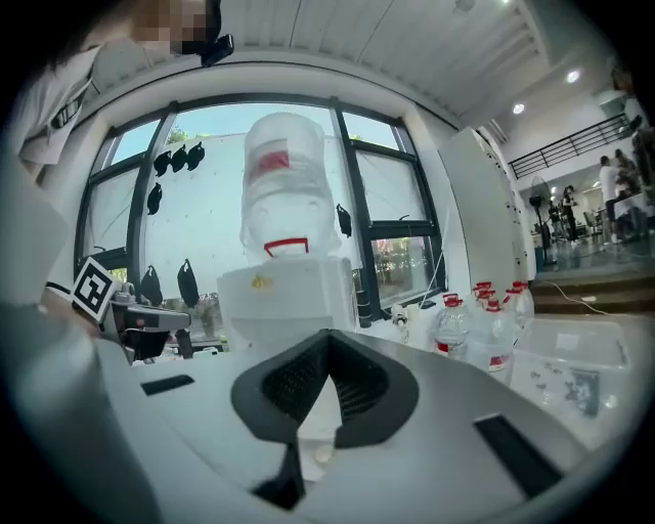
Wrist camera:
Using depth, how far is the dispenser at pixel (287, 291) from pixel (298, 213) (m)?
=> around 0.174 metres
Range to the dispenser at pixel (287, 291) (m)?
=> around 0.278 metres
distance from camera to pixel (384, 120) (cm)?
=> around 153.0 centimetres
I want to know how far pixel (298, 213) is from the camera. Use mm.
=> around 338 millimetres
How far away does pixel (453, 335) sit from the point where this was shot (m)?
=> around 0.749 metres
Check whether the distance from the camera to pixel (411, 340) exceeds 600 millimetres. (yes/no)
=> yes
